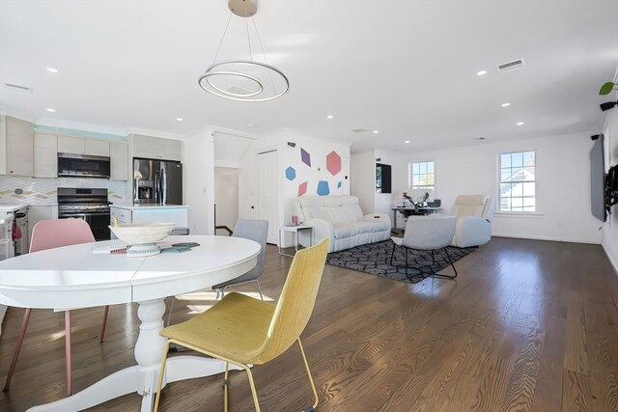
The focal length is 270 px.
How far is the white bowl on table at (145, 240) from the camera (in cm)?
140.1
